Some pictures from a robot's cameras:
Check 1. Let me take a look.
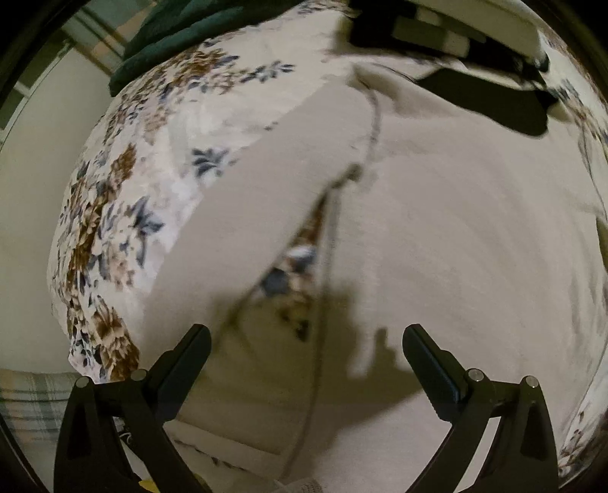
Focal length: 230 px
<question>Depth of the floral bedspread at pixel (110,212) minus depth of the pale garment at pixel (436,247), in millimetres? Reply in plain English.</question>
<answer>The distance from the camera to the floral bedspread at pixel (110,212) minus the distance to the pale garment at pixel (436,247) comes out to 146 mm.</answer>
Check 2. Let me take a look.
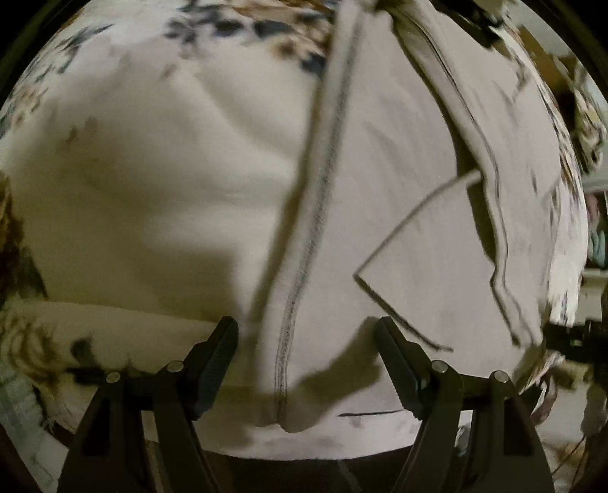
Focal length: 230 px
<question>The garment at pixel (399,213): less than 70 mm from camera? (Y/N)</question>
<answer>N</answer>
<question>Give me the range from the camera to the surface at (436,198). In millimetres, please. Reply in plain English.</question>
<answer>Measured from the camera, the surface at (436,198) is 124 mm away.</answer>
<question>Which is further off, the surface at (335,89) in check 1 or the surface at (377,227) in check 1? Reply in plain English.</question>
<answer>Of the two, the surface at (335,89) in check 1 and the surface at (377,227) in check 1, the farther is the surface at (335,89) in check 1.</answer>
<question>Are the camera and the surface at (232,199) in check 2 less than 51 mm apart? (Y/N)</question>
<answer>N</answer>
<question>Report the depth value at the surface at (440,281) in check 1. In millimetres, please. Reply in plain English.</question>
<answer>Along the camera's viewing axis, the surface at (440,281) in check 1 is 162 mm out.</answer>
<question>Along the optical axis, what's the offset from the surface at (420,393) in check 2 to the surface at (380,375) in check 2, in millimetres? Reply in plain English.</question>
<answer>Compared with the surface at (420,393) in check 2, the surface at (380,375) in check 2 is farther from the lens by 55 mm.</answer>
